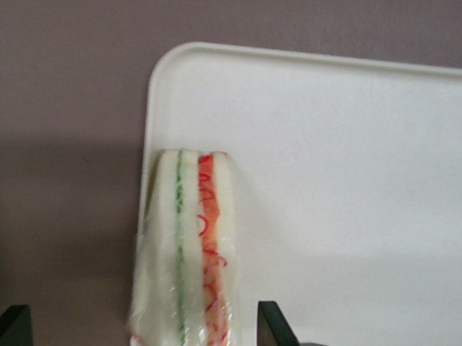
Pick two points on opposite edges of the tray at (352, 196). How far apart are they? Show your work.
Physical span ≈ 22.7 cm
Edges: (320, 342), (349, 58)
Span in pixels = sqrt((349 - 320)^2 + (342 - 58)^2) = 285 px
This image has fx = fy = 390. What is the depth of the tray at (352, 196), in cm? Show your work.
Depth = focal length * physical span / span in pixels = 390 * 22.7 / 285 = 31.1 cm
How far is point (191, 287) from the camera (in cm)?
23.1
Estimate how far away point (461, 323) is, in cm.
31.3
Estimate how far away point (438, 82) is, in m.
0.279
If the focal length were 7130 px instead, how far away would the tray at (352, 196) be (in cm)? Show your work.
Depth = focal length * physical span / span in pixels = 7130 * 22.7 / 285 = 567.9 cm
